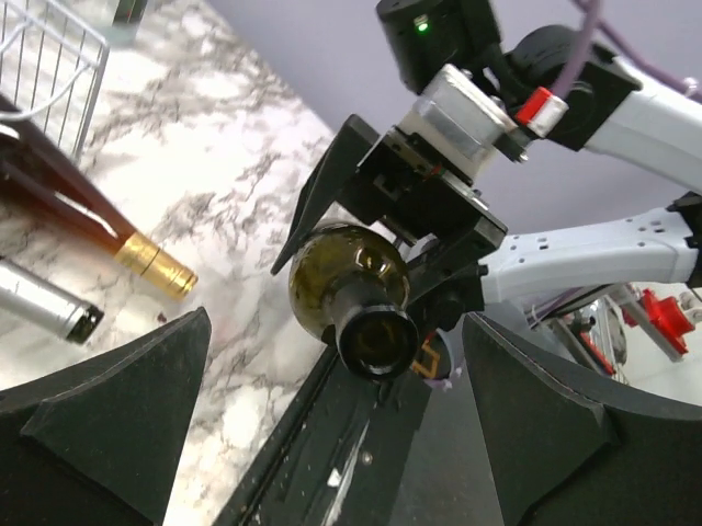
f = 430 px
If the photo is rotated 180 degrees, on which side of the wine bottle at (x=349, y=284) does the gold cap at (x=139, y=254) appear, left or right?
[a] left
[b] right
b
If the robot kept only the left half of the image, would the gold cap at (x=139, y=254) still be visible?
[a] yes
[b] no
a
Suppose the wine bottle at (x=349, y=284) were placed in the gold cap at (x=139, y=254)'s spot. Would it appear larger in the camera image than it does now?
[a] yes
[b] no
b
